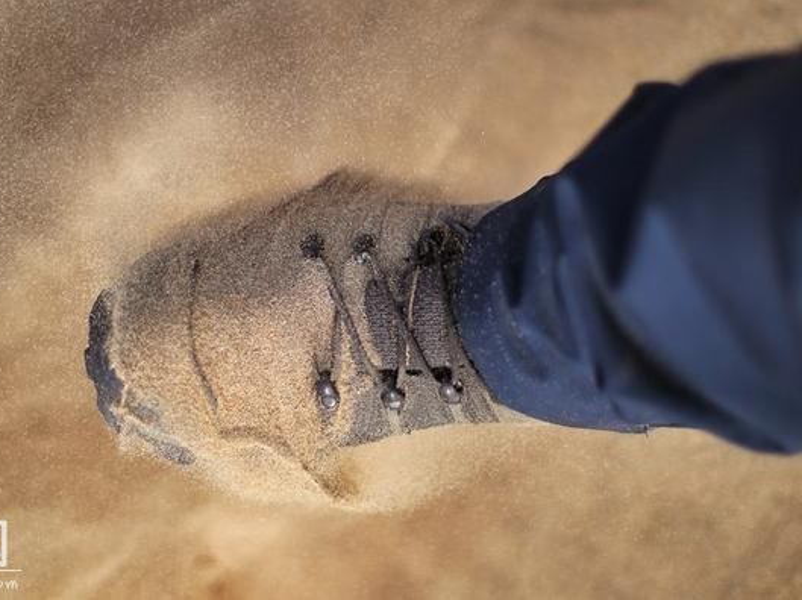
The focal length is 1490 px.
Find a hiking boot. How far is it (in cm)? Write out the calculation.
Position in the image: (291, 329)
Edge pixels: (91, 378), (452, 290)
Span in pixels = √((452 - 91)² + (378 - 290)²) = 372 px
Real span ≈ 18.0 cm
Depth = focal length × real span / span in pixels = 1490 × 18.0 / 372 = 72.1 cm
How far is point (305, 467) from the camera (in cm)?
75.0
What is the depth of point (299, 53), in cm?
79.5
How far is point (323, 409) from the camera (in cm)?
72.1
